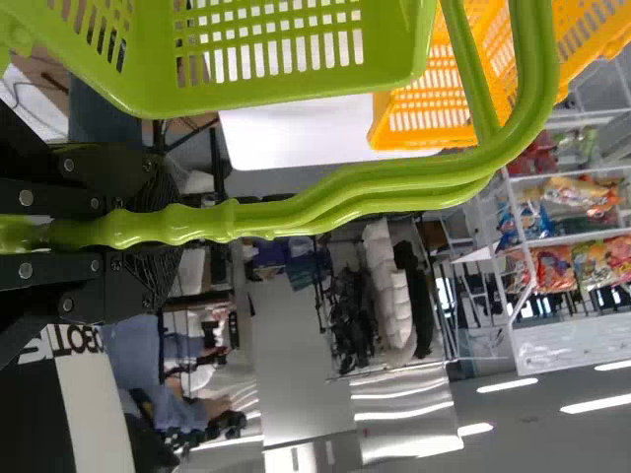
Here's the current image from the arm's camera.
> Find the real distance, not the image one, between the spot at (521, 408) and the spot at (253, 417). Measure in metres.
Approx. 4.40 m.
> Out of the spot at (521, 408) and the spot at (129, 378), which is closer in?
The spot at (129, 378).
> Which has more distance from the camera: the spot at (22, 75) or the spot at (580, 48)?
The spot at (22, 75).
> Quick sanity check: the spot at (35, 51) more than 3 m out from the camera?
No.
> How far does the camera sit from the spot at (253, 417) in metres?
Approx. 3.73 m.
> i need the depth for the spot at (276, 291)
Measure in metres.
Approx. 5.22 m.
> How far apart, point to point, are the spot at (580, 48) and the spot at (129, 378) in metres?
Approx. 1.25 m.
